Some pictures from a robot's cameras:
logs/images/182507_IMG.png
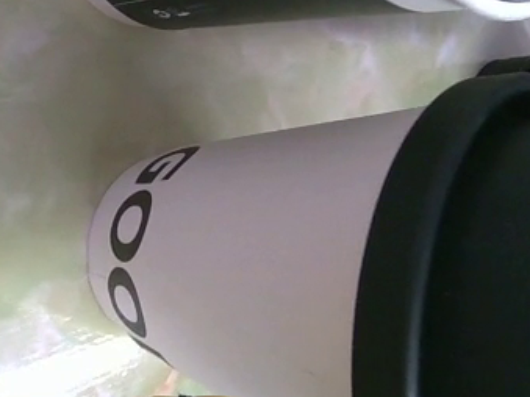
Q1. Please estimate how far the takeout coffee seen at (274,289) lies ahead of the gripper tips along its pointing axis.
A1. 1.5cm

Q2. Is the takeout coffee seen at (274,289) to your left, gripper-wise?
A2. No

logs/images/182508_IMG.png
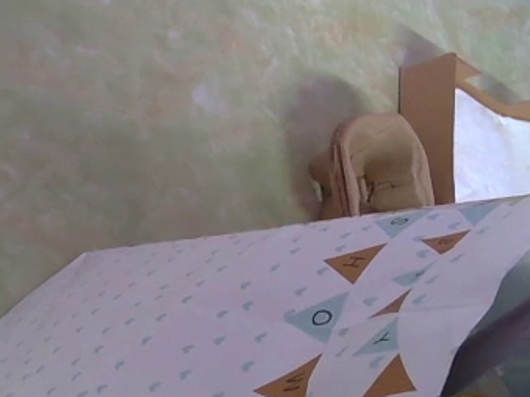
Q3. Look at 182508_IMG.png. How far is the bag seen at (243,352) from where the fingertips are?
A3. 6.6cm

